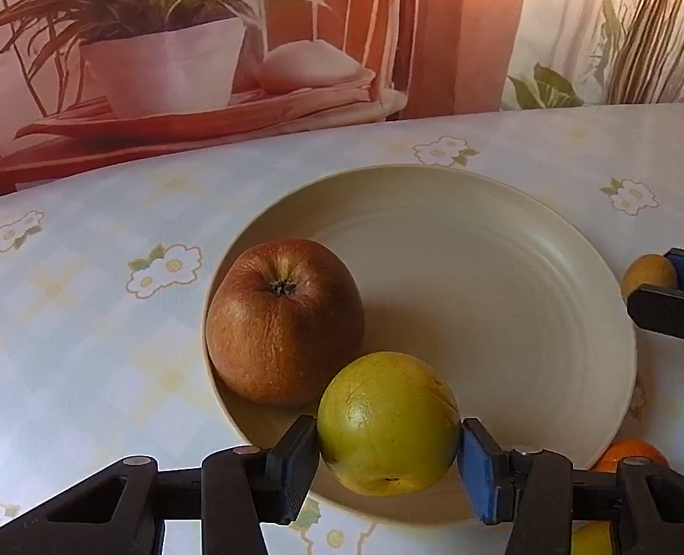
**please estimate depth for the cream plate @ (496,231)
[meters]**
Approx. 0.263 m.

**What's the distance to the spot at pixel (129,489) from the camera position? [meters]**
Approx. 0.081 m.

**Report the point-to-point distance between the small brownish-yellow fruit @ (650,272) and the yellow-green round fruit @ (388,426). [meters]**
Approx. 0.129 m.

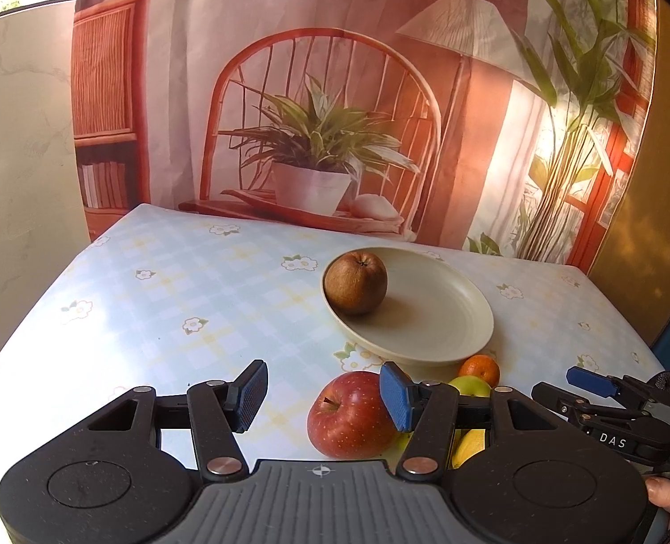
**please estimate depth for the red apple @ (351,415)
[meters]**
Approx. 0.185 m.

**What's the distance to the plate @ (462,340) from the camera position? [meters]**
Approx. 0.327 m.

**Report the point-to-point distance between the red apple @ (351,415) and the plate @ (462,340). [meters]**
Approx. 0.189 m.

